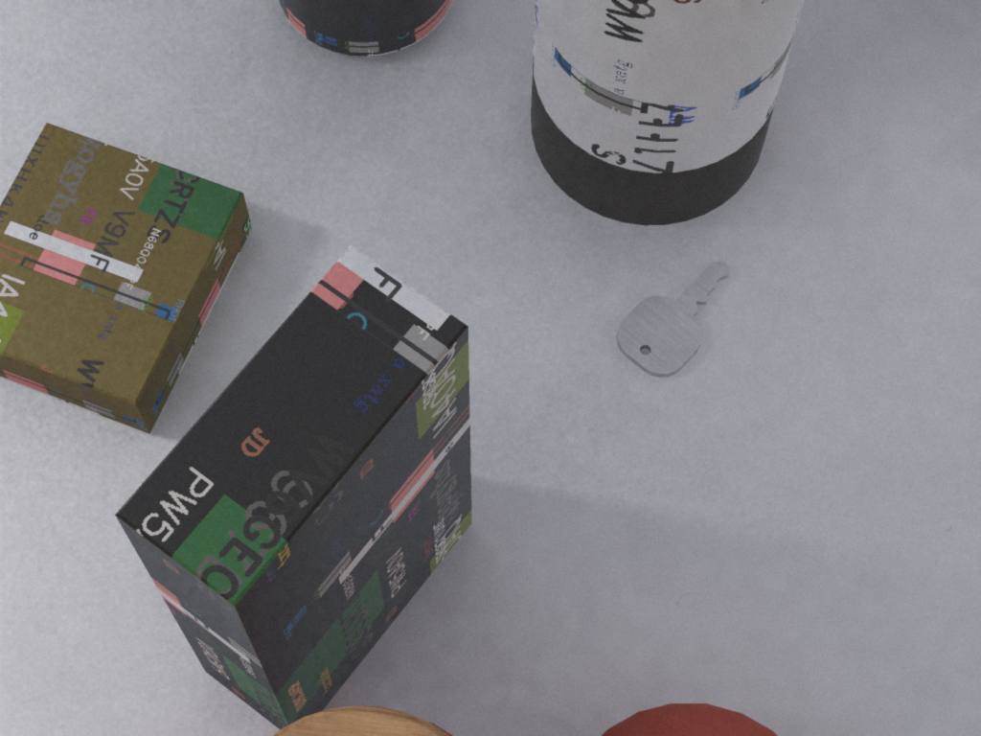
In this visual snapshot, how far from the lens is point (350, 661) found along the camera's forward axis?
0.605 meters

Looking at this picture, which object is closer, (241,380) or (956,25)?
(241,380)

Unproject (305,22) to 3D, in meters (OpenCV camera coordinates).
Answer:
(-0.069, -0.129, 0.697)

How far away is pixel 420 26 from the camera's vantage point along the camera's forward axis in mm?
699

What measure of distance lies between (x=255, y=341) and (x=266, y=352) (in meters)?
0.185

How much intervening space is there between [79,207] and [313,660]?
19.4 cm

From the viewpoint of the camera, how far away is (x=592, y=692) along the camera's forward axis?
617 millimetres

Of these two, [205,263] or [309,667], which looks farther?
[205,263]

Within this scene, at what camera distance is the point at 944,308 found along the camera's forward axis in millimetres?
671

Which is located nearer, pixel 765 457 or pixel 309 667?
pixel 309 667

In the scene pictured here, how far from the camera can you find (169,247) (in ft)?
2.125

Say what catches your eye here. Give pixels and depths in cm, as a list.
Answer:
- key (668,326): 66.5 cm

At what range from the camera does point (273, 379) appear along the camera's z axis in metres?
0.480

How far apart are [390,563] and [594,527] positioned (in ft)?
0.310

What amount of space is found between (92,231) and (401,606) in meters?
0.169

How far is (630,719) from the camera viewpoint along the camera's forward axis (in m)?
0.562

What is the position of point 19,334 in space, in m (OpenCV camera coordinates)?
(-0.160, -0.011, 0.635)

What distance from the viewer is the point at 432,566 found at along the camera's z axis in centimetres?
62.6
